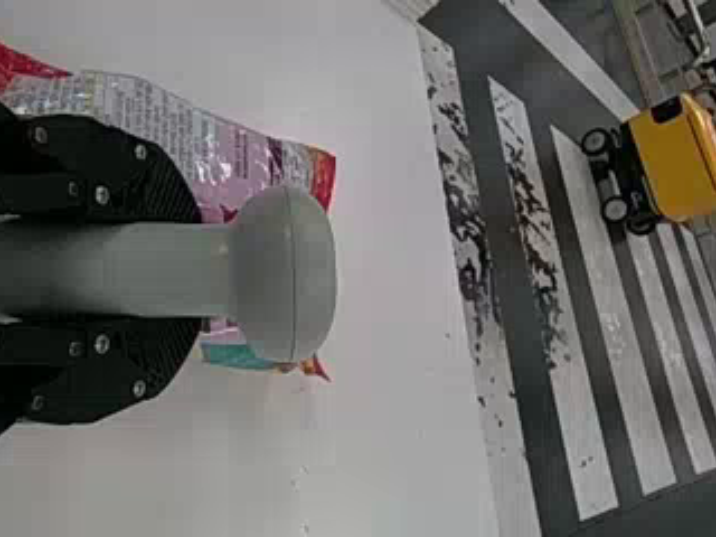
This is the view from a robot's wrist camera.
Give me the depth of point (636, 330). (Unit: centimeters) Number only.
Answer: 311.6
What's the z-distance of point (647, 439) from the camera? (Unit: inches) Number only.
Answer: 106.5
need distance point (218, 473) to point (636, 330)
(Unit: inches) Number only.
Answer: 133.9
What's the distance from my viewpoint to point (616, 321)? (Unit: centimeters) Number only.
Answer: 292.4
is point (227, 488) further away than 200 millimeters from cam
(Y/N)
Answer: Y.
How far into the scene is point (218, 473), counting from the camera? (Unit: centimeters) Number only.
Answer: 28.5
